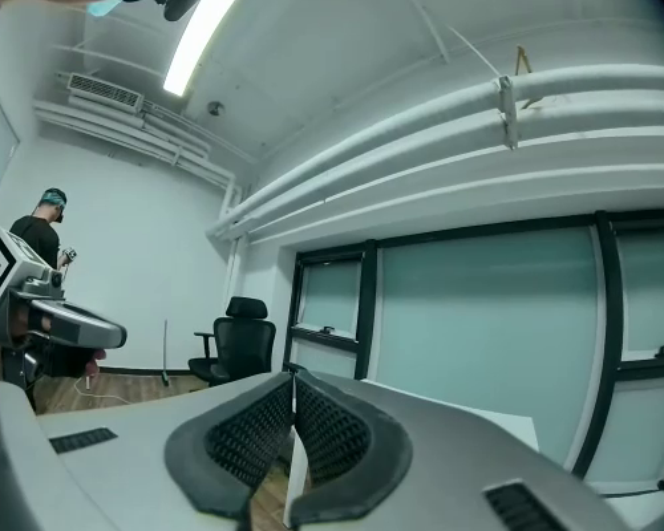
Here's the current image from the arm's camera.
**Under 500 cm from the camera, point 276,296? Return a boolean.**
true

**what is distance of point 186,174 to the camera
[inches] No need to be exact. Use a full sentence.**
The depth of point 186,174 is 88 in.

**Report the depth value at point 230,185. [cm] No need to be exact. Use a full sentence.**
From the viewpoint of this photo, point 230,185 is 236 cm away.

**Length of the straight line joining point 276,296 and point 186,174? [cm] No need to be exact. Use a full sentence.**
Taking depth into account, point 276,296 and point 186,174 are 217 cm apart.

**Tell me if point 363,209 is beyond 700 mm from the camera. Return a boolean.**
true

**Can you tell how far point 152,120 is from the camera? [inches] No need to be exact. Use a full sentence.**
Seen from the camera, point 152,120 lies at a depth of 58 in.

